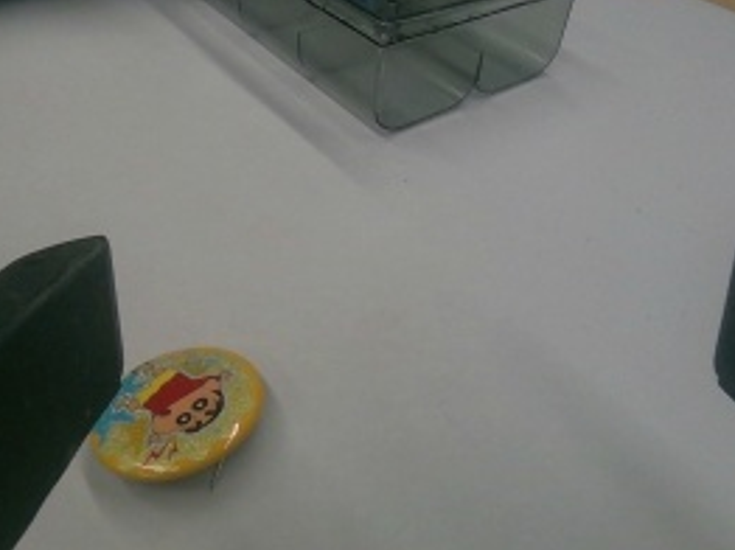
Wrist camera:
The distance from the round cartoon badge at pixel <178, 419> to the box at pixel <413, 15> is seven inches.
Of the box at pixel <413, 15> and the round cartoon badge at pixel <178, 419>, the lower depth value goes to the round cartoon badge.
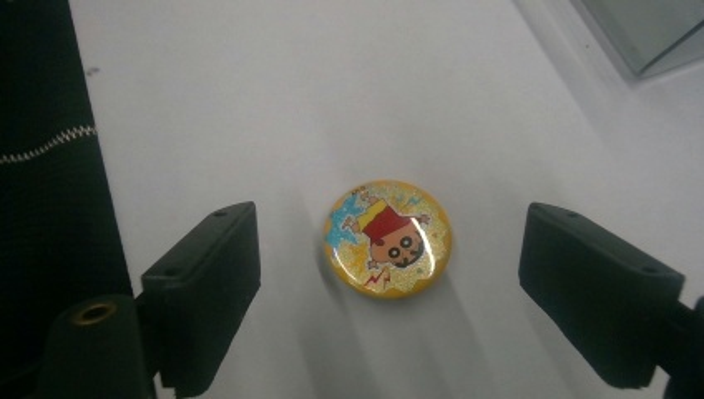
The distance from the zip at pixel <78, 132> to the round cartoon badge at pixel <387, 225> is five inches.
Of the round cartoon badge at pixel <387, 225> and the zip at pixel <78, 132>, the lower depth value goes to the round cartoon badge.
